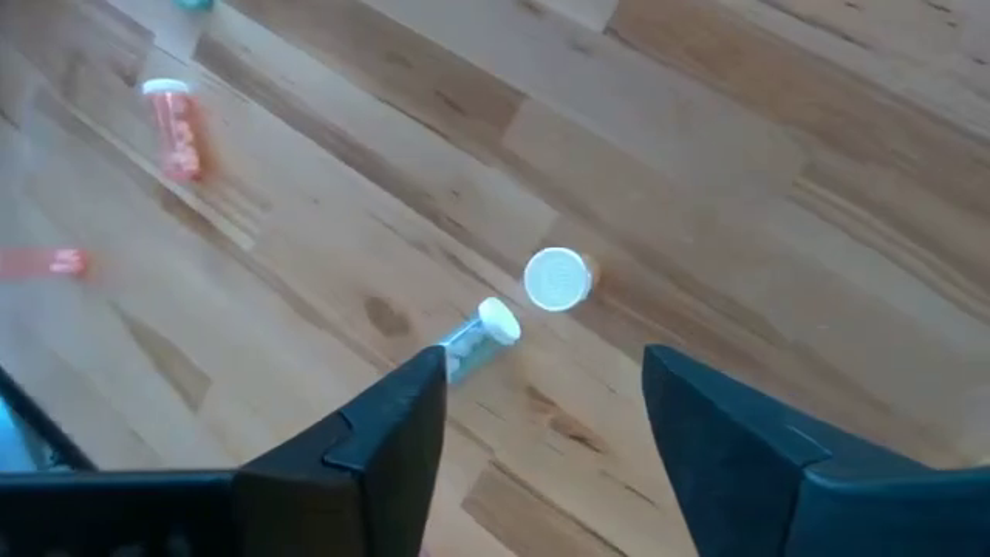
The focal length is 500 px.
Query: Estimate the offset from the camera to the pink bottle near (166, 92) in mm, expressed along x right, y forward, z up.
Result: (-228, 332, 126)
